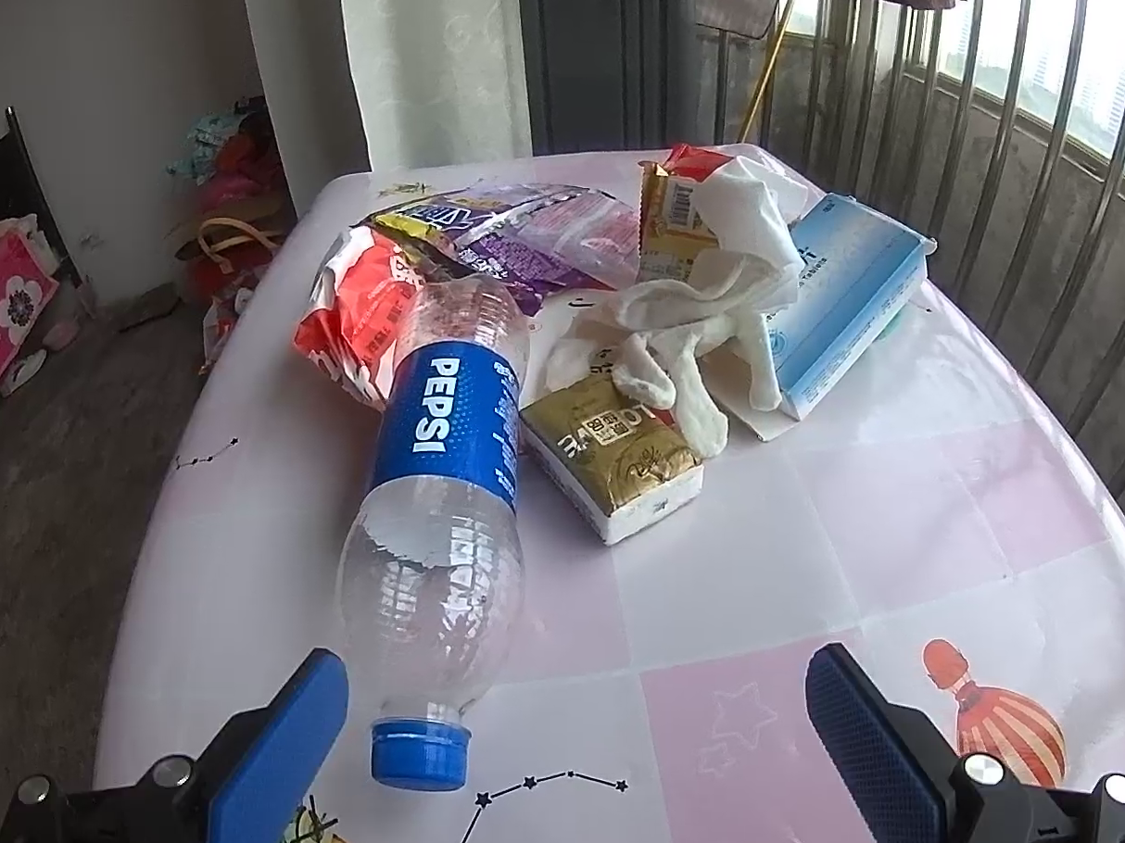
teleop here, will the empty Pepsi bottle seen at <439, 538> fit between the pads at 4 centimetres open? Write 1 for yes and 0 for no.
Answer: 0
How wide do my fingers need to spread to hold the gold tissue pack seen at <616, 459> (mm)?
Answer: 53 millimetres
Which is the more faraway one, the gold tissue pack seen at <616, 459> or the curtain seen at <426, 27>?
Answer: The curtain
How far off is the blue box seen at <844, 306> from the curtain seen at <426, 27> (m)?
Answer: 0.846 metres
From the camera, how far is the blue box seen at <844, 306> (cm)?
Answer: 25.8 centimetres
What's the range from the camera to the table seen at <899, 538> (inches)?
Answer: 9.2 inches
